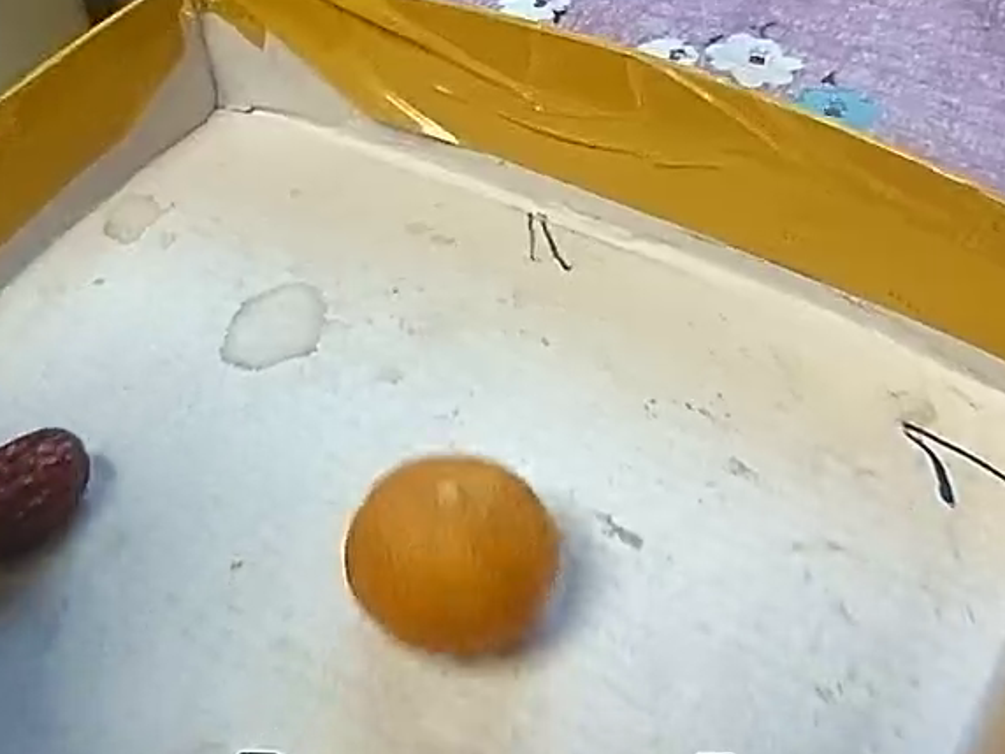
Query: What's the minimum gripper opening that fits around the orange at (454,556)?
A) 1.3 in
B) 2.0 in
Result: A
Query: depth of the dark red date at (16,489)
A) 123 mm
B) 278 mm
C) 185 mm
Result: C
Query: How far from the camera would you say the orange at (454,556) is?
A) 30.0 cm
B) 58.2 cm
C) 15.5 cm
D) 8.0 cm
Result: C
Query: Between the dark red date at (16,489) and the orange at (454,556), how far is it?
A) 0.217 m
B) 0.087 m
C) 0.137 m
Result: B
